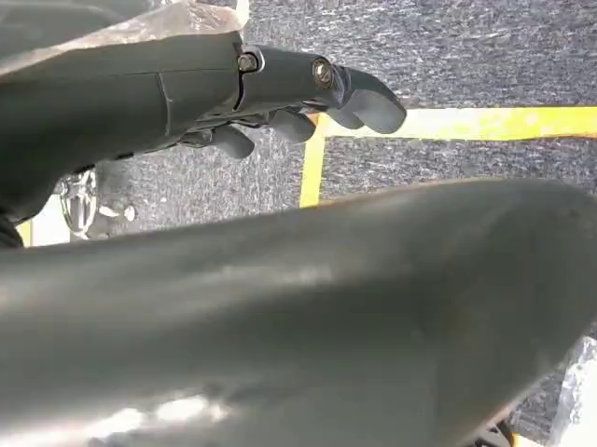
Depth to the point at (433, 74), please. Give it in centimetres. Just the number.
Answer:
56.6
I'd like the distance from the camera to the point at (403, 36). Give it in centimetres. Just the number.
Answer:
59.1
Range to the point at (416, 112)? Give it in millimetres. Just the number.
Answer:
584
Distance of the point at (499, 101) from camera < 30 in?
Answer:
Yes.
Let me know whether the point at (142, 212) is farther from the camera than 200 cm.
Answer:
No.
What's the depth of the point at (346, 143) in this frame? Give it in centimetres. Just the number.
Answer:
66.8
